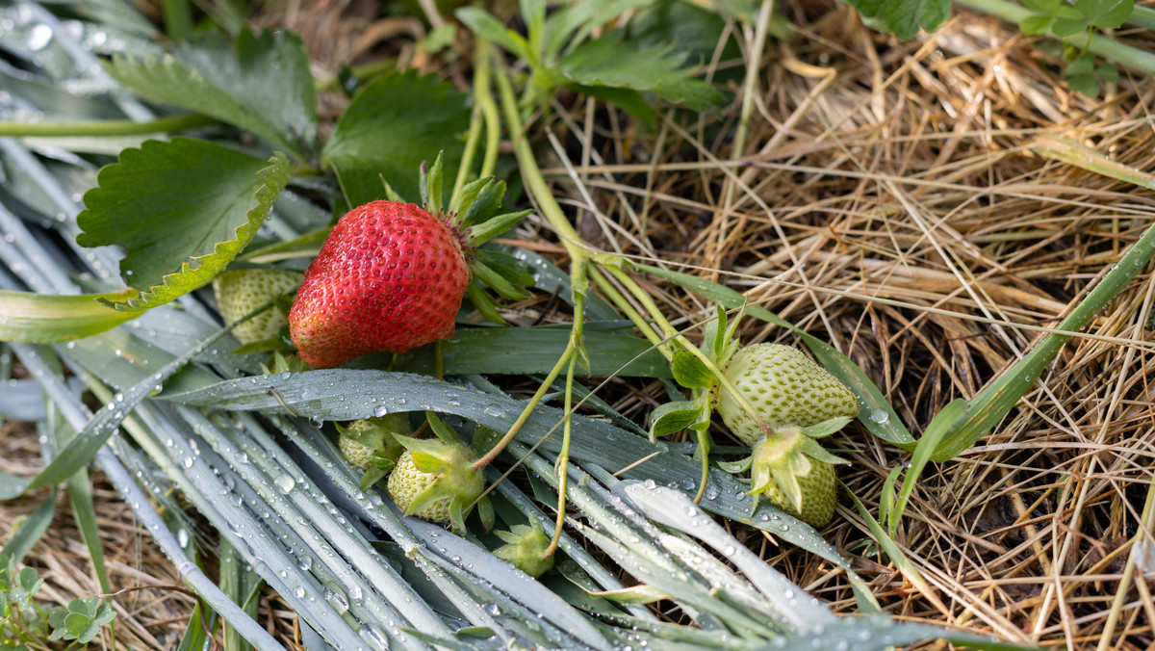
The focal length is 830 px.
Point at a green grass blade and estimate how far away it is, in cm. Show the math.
Location: (820, 350)
Opposite edges: (635, 264), (912, 437)
Size in pixels = √((912 − 635)² + (437 − 264)²) = 327 px
Actual size ≈ 6.4 cm
Depth = focal length × actual size ÷ size in pixels = 830 × 6.4 ÷ 327 = 16.2 cm
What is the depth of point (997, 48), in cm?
21.0
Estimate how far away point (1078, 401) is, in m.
0.16
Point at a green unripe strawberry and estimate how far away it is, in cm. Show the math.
Location: (781, 391)
Opposite edges: (720, 391), (854, 395)
Size in pixels = √((854 − 720)² + (395 − 391)²) = 134 px
Actual size ≈ 2.4 cm
Depth = focal length × actual size ÷ size in pixels = 830 × 2.4 ÷ 134 = 14.9 cm
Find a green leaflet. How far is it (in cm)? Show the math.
Location: (178, 214)
Opposite edges: (81, 244), (287, 163)
Size in pixels = √((287 − 81)² + (244 − 163)²) = 221 px
Actual size ≈ 4.7 cm
Depth = focal length × actual size ÷ size in pixels = 830 × 4.7 ÷ 221 = 17.7 cm
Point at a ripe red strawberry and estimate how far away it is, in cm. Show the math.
Location: (397, 275)
Opposite edges: (294, 340), (525, 213)
Size in pixels = √((525 − 294)² + (340 − 213)²) = 264 px
Actual size ≈ 4.9 cm
Depth = focal length × actual size ÷ size in pixels = 830 × 4.9 ÷ 264 = 15.4 cm
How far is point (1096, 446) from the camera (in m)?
0.15
